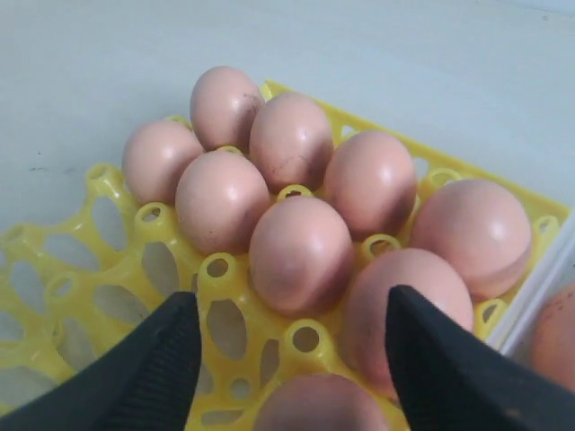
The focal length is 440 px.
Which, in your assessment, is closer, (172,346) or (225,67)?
(172,346)

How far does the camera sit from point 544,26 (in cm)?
34.9

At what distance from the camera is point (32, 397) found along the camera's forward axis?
20.0 cm

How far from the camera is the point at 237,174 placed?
0.597ft

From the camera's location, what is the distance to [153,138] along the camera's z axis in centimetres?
20.7

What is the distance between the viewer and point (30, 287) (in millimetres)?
224

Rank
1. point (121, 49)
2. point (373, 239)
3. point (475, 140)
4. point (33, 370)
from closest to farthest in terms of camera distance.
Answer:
point (373, 239) → point (33, 370) → point (475, 140) → point (121, 49)

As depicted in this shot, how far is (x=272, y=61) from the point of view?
0.37 m

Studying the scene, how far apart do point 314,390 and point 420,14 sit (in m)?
0.35

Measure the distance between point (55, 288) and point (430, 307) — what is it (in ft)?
0.52

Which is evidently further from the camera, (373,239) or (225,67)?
(225,67)

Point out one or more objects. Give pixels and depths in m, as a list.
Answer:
- tray (225, 270): 0.181 m

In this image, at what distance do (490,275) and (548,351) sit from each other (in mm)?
40

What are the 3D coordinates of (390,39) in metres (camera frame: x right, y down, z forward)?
(0.085, -0.130, 0.366)

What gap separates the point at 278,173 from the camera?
203 mm

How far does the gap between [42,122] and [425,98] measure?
0.29 meters

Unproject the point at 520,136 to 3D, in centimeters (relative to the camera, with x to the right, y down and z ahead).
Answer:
(14.5, -3.8, 27.6)

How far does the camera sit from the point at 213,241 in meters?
0.18
